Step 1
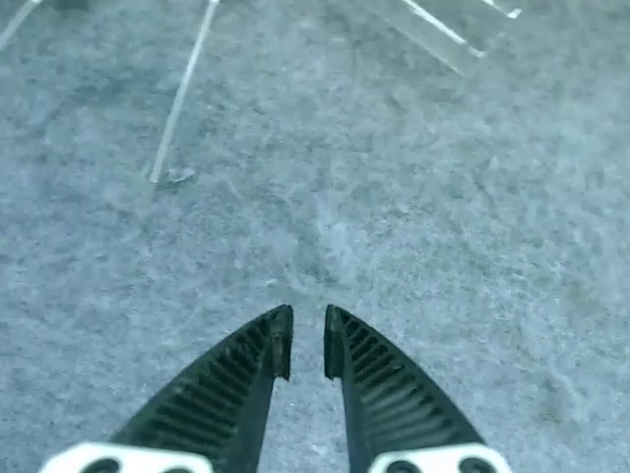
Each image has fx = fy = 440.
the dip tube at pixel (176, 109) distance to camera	22 centimetres.
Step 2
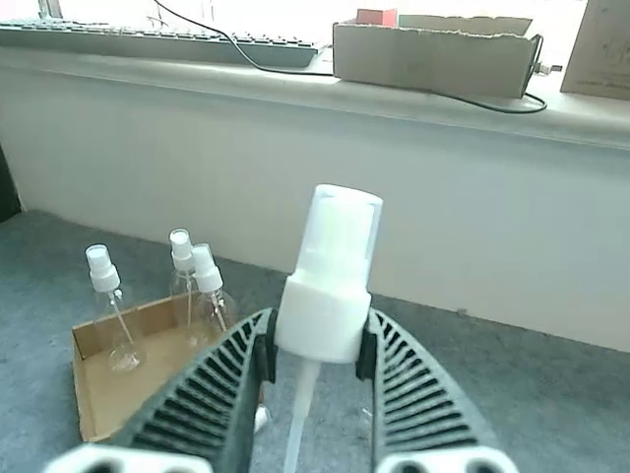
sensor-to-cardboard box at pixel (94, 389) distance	44 centimetres.
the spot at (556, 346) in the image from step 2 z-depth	50 centimetres.
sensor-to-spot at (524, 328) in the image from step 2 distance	53 centimetres.
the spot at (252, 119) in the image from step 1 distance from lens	22 centimetres.
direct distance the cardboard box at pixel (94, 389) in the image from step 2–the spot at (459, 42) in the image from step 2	47 centimetres.
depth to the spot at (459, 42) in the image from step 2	38 centimetres.
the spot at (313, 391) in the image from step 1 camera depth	22 centimetres.
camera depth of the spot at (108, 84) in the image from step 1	22 centimetres.
